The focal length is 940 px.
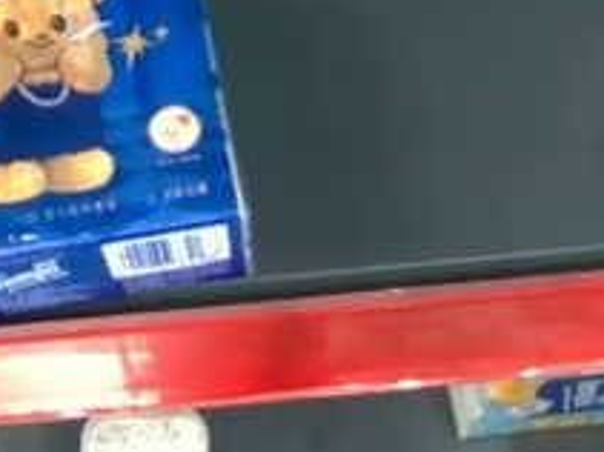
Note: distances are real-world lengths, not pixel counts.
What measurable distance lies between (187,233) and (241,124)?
0.076 metres

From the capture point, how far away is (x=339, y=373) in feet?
1.080

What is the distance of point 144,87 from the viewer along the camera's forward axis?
283 millimetres

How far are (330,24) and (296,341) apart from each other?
12.4 cm

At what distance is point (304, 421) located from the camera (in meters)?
0.711

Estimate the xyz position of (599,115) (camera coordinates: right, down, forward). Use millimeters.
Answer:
(107, -40, 344)

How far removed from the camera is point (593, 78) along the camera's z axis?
0.351 metres

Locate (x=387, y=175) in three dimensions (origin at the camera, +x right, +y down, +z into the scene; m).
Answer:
(0.029, -0.018, 0.329)

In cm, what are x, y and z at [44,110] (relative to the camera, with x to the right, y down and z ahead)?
(-7.9, -3.6, 28.0)

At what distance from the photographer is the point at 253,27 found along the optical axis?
355 mm

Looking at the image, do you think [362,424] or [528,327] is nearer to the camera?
[528,327]

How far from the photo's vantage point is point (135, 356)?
0.311m

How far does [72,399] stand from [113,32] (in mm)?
126

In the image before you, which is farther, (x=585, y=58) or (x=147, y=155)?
(x=585, y=58)

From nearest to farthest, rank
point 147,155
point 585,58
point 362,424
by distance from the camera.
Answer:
1. point 147,155
2. point 585,58
3. point 362,424

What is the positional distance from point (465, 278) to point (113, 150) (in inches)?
4.94

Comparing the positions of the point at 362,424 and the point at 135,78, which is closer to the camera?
the point at 135,78

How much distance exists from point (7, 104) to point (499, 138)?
171 mm

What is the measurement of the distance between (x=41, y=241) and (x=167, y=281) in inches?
1.81

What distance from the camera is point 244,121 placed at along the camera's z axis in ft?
1.103

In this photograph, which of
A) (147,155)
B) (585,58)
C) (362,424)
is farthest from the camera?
(362,424)

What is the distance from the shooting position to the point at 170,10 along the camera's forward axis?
0.297 meters

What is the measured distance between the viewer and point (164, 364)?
31.4 cm
